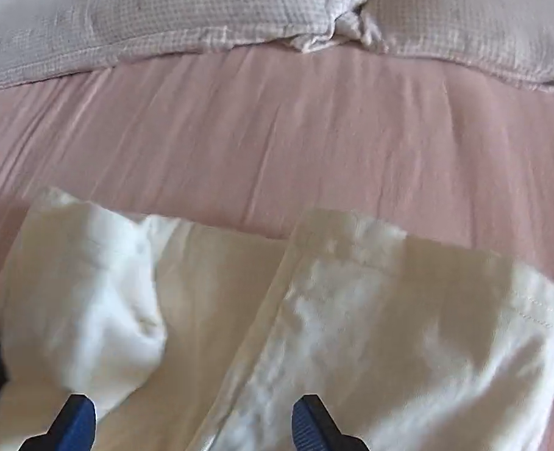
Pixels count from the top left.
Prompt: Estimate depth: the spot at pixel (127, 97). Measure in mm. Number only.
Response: 265

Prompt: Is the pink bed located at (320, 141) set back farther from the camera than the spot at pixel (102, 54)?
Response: No

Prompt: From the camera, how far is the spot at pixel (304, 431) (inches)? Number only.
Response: 3.8

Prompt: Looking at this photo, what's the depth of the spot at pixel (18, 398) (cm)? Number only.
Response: 12.7

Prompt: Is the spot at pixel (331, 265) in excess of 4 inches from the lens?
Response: Yes

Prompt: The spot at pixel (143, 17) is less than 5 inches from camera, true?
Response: No

